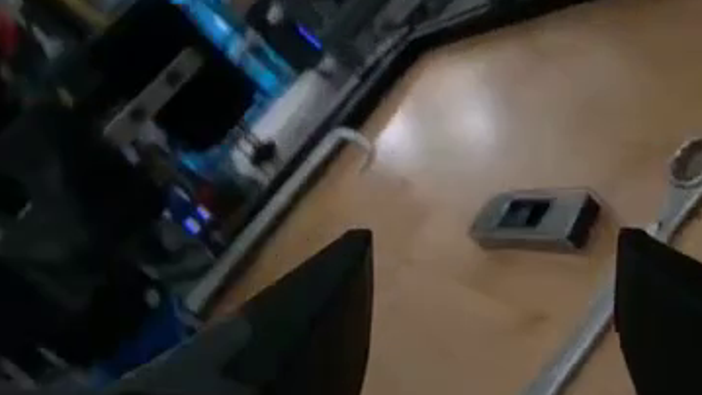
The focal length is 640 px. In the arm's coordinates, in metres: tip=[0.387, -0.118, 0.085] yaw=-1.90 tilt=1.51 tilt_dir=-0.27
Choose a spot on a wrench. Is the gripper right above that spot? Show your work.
Wrench: at (601, 323)
Where the gripper would land: below the image
Error right in the image ≈ -0.024 m
Error up in the image ≈ 0.076 m
Image right, in the arm's axes = (cos(yaw), sin(yaw)) = (cos(-1.90), sin(-1.90)) = (-0.323, -0.946)
Image up, in the arm's axes = (-sin(yaw), cos(yaw)) = (0.946, -0.323)
Move = error right × image right + error up × image up = -0.024 × (-0.323, -0.946) + 0.076 × (0.946, -0.323) = (0.080, -0.002) m
New position = tip + move = (0.387, -0.118) + (0.080, -0.002) = (0.467, -0.120) m
Distance to move = √(0.080² + (-0.002)²) = 0.080 m
Lined up (within 0.02 m)? 0.080 ≥ 0.02, so no
